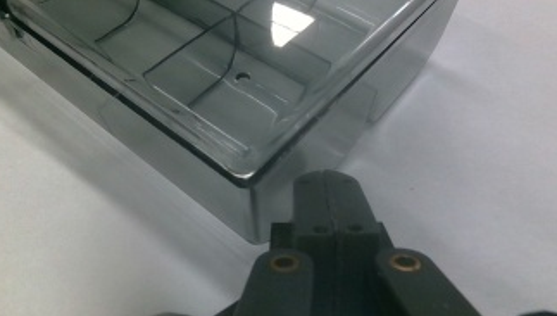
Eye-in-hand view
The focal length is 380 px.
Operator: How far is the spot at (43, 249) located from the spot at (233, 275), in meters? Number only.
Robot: 0.059
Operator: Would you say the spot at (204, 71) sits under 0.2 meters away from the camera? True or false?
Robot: true
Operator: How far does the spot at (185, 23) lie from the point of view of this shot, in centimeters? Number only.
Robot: 17.4
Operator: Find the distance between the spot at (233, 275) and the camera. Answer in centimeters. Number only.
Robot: 11.0
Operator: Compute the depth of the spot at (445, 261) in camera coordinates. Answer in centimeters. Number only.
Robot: 11.3
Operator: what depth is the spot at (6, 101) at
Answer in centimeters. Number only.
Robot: 15.0
